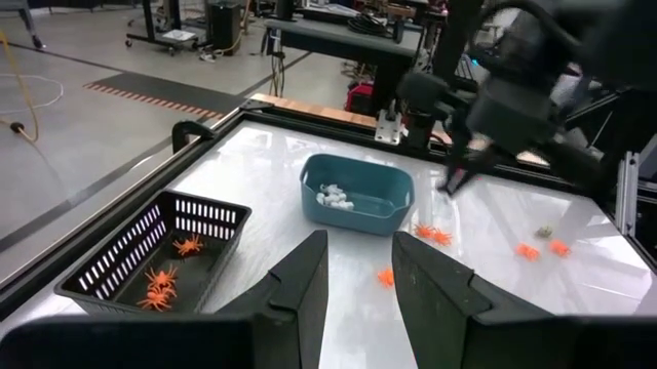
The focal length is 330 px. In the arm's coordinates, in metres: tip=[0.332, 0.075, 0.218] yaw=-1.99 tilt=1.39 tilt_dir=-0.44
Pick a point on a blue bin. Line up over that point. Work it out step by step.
Blue bin: pixel (357, 193)
Going straight down, the gripper lands: below the picture
Error right in the picture: about 0.055 m
Error up in the picture: about 0.360 m
Picture right, in the arm's axes = (cos(yaw), sin(yaw)) = (cos(-1.99), sin(-1.99)) = (-0.407, -0.913)
Picture up, in the arm's axes = (-sin(yaw), cos(yaw)) = (0.913, -0.407)
Move = error right * picture right + error up * picture up = 0.055 * (-0.407, -0.913) + 0.360 * (0.913, -0.407) = (0.306, -0.197) m
New position = tip + move = (0.332, 0.075) + (0.306, -0.197) = (0.638, -0.122) m
Length of the move = sqrt(0.306^2 + (-0.197)^2) = 0.364 m
Already lined up (within 0.02 m)? 0.364 >= 0.02, so no
